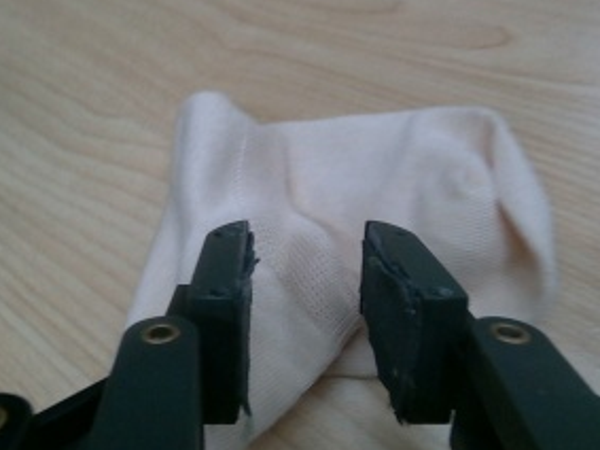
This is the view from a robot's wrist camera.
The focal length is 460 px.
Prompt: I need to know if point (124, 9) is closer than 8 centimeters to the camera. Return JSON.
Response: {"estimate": false}

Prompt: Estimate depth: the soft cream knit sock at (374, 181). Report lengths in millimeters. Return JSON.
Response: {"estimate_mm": 112}

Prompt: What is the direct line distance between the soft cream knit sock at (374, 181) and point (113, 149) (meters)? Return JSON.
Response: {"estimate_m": 0.103}

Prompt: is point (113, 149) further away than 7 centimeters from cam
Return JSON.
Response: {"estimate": true}

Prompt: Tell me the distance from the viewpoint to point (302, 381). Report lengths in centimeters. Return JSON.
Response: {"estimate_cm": 10.1}

